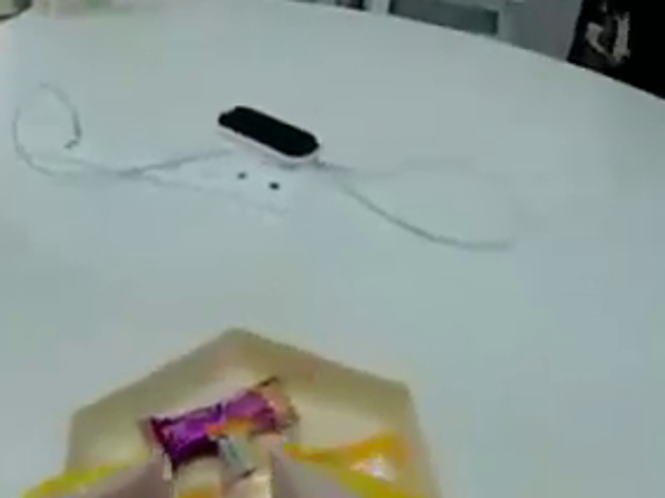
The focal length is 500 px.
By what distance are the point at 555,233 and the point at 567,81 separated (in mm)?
458

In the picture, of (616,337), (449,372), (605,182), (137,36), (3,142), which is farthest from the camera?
(137,36)

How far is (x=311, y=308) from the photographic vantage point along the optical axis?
0.357 metres

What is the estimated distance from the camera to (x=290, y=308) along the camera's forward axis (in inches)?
13.94

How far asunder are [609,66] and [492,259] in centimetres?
258.9

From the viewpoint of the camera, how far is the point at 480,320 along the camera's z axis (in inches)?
14.44

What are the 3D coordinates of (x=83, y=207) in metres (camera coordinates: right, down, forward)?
(-0.221, -0.037, 0.404)

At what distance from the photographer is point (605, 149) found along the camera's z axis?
23.67 inches

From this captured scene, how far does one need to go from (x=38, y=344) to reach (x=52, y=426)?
6.9 centimetres

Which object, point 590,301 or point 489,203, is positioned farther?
point 489,203

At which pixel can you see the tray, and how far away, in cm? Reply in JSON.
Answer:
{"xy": [236, 355], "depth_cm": 29.6}

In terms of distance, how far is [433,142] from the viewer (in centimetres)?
54.2

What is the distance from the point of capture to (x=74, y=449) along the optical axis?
0.754 ft

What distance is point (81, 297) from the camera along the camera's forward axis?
0.333 meters

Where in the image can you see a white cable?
(431, 236)

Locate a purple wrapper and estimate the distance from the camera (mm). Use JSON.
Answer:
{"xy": [212, 419], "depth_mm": 259}

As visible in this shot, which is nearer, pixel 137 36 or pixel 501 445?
pixel 501 445

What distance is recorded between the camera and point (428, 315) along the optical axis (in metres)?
0.366

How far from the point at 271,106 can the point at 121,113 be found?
0.178 meters

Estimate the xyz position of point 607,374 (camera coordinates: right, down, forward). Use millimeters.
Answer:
(222, 97, 341)

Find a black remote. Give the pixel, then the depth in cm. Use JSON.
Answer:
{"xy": [269, 135], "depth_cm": 49.6}
